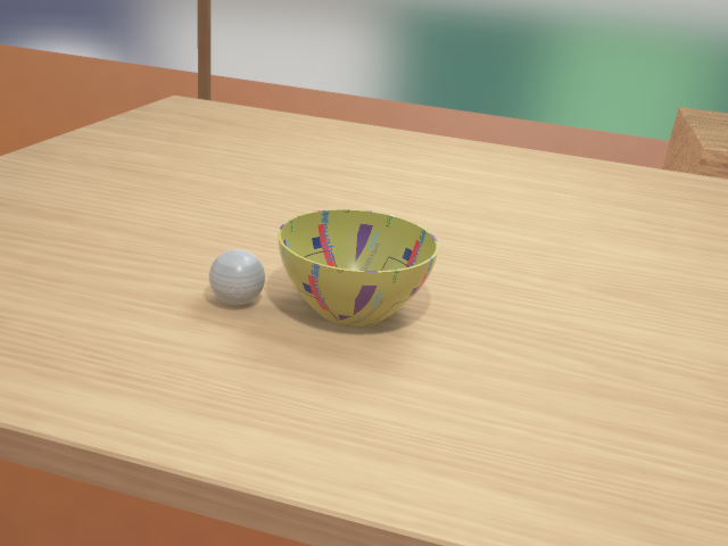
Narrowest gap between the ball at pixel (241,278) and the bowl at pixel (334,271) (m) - 0.019 m
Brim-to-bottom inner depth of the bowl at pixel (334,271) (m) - 0.065 m
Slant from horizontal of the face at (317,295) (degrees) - 63 degrees
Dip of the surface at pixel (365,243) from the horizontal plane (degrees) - 65 degrees
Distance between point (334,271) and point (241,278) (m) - 0.092 m
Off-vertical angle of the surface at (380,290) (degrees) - 16 degrees
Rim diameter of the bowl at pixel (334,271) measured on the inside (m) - 0.128 m
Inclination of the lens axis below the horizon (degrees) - 25 degrees
